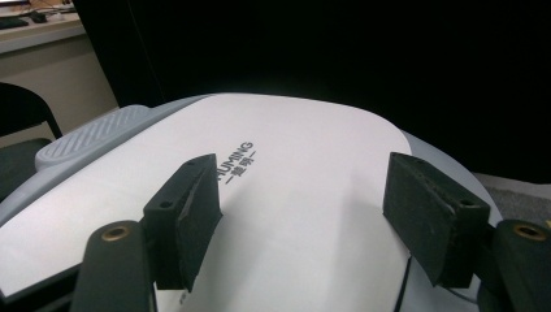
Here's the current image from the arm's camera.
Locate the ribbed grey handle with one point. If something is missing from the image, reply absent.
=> (98,133)
